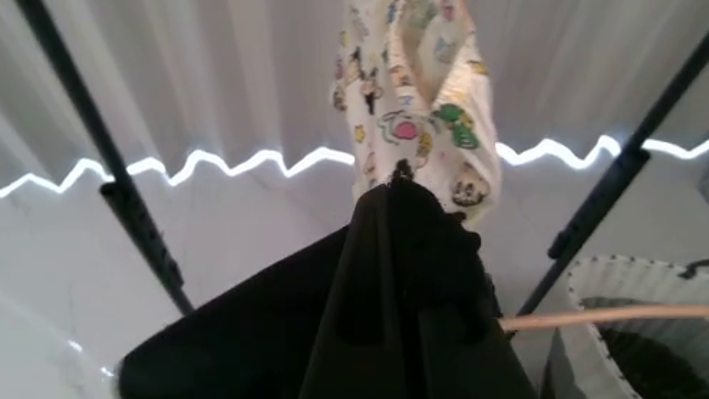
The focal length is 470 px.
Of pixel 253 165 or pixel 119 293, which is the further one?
pixel 253 165

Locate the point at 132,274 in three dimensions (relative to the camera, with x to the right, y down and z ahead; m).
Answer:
(-0.621, 0.212, 1.296)

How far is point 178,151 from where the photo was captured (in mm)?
1455

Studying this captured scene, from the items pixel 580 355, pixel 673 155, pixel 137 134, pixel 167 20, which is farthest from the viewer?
pixel 673 155

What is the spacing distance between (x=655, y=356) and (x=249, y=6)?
4.111 ft

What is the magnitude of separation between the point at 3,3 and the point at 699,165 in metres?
2.119

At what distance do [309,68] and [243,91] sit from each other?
197mm

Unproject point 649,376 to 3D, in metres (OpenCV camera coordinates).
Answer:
(0.679, 0.409, 1.062)

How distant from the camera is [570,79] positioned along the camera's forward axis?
1395 mm

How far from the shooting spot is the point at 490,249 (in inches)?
56.09

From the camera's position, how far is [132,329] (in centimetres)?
121.7

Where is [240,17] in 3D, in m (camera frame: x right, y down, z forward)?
(-0.274, -0.435, 1.127)

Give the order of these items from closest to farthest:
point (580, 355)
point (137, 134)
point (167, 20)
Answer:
point (580, 355) < point (167, 20) < point (137, 134)

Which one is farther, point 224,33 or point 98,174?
point 98,174

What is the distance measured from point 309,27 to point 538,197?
0.911 m

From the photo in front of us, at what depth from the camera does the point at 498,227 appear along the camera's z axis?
1.470 metres

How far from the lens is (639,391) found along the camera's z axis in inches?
41.38

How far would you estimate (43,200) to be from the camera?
1.395 m

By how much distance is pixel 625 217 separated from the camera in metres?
1.532

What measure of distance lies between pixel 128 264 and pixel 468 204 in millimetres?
1181

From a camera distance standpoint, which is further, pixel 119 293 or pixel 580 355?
pixel 119 293

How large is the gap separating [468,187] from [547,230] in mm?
1186

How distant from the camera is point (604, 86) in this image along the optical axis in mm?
1435
